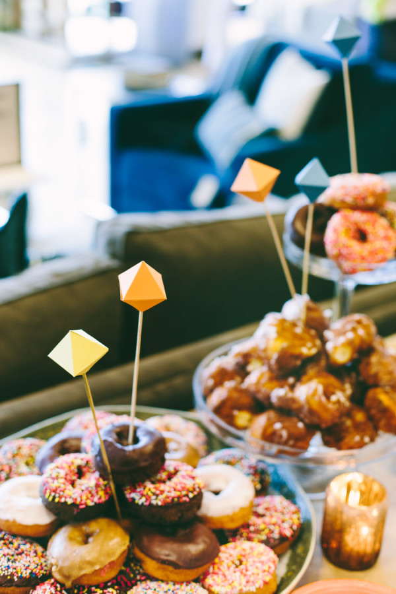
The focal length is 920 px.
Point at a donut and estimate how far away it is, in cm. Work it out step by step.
Position in the image: (175, 550)
Endpoints: (134, 551), (218, 550)
Span in the image = √((218 − 134)² + (551 − 550)²) = 84 px
Actual span ≈ 8.4 cm
Distance from the camera = focal length × actual span / span in the image = 920 × 8.4 / 84 = 92.0 cm
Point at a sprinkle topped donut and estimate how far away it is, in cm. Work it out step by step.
Position in the image: (271, 523)
Endpoints: (230, 539), (300, 512)
Span in the image = √((300 − 230)² + (539 − 512)²) = 75 px
Actual span ≈ 8.2 cm
Distance from the camera = focal length × actual span / span in the image = 920 × 8.2 / 75 = 100.6 cm
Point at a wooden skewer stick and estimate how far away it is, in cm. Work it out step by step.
Position in the image: (103, 447)
Endpoints: (83, 373), (120, 520)
Span in the image = √((120 − 83)² + (520 − 373)²) = 152 px
Actual span ≈ 14.8 cm
Distance from the camera = focal length × actual span / span in the image = 920 × 14.8 / 152 = 89.6 cm
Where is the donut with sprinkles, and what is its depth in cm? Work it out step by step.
Position in the image: (166, 495)
Endpoints: (127, 507), (202, 483)
Span in the image = √((202 − 127)² + (507 − 483)²) = 79 px
Actual span ≈ 7.8 cm
Distance from the camera = focal length × actual span / span in the image = 920 × 7.8 / 79 = 90.8 cm
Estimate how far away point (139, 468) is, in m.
0.902
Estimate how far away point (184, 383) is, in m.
1.394
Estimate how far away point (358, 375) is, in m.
1.105
